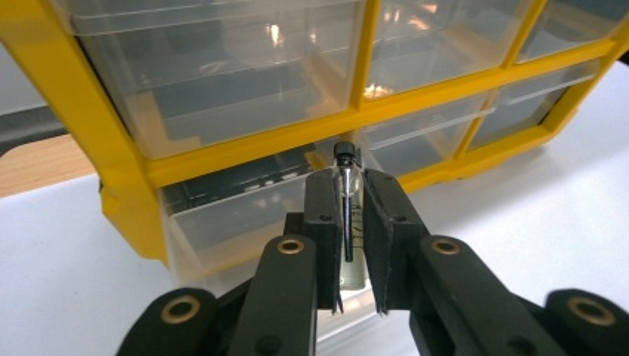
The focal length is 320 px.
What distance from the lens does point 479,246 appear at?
271 mm

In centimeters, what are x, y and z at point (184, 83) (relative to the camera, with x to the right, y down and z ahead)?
(-5.6, -4.0, 13.8)

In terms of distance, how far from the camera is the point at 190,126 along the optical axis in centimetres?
15.4

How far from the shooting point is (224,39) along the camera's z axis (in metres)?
0.131

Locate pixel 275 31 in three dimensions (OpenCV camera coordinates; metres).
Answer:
(-0.017, -0.063, 0.138)

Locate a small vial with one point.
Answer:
(349, 215)

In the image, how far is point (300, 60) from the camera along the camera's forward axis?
0.155 metres

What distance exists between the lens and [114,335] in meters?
0.218

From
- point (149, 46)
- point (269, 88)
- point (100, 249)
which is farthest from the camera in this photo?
point (100, 249)

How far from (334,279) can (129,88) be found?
0.365ft

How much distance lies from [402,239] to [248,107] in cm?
11.3

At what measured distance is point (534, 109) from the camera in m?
0.308

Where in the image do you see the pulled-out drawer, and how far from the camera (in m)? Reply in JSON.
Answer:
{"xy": [223, 223], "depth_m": 0.188}

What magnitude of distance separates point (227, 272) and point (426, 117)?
0.180m

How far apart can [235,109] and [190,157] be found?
34mm

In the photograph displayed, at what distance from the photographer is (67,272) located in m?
0.244

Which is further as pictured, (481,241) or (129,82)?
(481,241)

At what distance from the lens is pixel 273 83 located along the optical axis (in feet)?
0.517

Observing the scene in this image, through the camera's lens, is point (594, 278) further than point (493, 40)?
Yes
